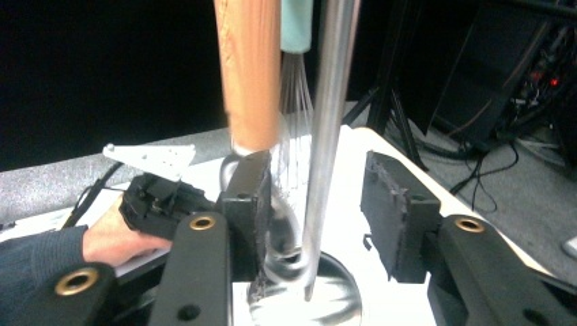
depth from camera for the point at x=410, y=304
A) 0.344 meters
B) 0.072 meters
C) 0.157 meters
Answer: A
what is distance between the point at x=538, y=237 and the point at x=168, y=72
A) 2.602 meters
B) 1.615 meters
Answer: B
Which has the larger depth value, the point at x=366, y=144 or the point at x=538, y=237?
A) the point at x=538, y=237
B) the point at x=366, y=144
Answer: A
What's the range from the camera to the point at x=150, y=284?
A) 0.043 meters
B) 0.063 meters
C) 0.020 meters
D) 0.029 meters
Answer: B
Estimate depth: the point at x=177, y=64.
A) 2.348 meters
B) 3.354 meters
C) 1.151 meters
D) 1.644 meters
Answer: C
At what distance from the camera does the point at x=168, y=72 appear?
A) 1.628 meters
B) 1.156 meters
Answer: B
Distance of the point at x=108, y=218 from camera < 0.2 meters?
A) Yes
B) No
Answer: B
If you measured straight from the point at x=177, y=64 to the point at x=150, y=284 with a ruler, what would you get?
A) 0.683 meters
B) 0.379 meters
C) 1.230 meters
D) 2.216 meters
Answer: C
